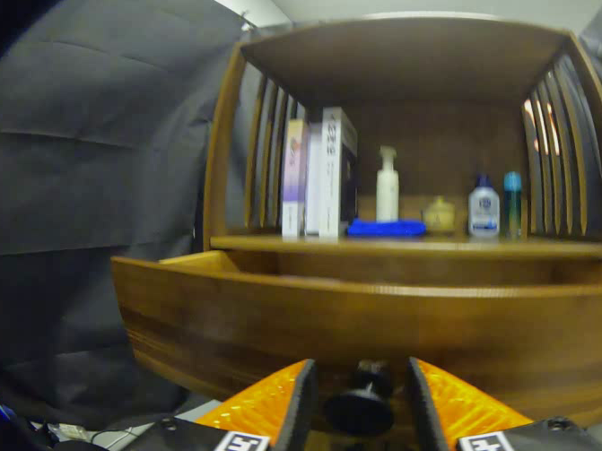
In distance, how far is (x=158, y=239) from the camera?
919mm

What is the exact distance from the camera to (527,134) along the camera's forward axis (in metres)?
0.477

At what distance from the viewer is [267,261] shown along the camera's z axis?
18.66 inches

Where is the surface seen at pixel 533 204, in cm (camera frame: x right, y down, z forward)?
(48.2, -6.3, 47.9)

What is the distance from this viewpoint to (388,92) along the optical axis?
0.588 m

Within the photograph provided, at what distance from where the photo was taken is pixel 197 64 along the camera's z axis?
1062mm

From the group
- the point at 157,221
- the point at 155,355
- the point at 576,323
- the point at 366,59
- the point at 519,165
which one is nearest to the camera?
the point at 576,323

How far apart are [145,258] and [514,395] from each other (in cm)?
101.1

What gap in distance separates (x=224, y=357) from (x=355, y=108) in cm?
69.0

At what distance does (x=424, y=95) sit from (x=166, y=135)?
87.3 centimetres

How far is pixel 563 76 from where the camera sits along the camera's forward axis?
28.0cm

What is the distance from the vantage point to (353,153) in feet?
1.979

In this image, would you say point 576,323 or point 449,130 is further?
point 449,130

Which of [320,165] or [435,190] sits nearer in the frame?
[320,165]

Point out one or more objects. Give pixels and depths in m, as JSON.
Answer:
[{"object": "wooden drawer", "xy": [415, 333], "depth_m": 0.142}, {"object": "white pump bottle", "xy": [387, 186], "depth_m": 0.548}, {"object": "blue cloth", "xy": [386, 229], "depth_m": 0.488}, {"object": "countertop", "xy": [505, 247], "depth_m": 0.268}, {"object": "small jar", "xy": [440, 215], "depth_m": 0.514}]

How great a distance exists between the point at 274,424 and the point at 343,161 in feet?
1.657

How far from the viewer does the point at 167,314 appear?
23.0 cm

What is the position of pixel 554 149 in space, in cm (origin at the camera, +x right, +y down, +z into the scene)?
(42.7, -17.1, 35.8)
